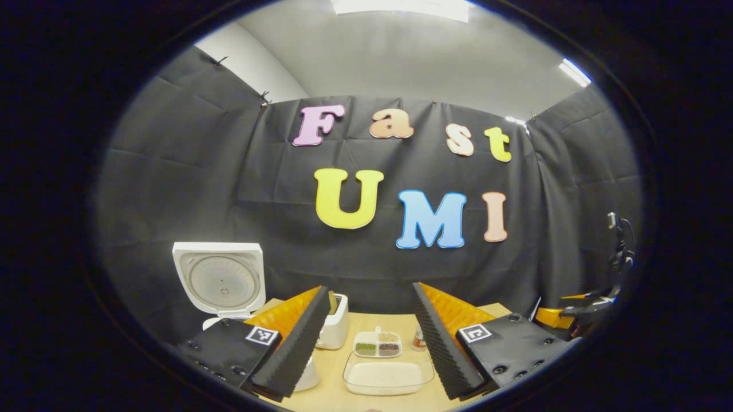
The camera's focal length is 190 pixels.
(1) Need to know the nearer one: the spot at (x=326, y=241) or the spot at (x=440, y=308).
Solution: the spot at (x=440, y=308)
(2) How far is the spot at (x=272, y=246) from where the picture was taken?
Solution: 0.884 m
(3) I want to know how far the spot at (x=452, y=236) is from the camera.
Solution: 0.857 m
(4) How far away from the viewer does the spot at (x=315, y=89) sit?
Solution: 2.137 m
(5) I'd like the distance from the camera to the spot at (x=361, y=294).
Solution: 0.858 m
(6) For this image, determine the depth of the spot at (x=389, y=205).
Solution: 0.893 m
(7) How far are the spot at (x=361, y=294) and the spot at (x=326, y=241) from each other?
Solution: 0.365 m
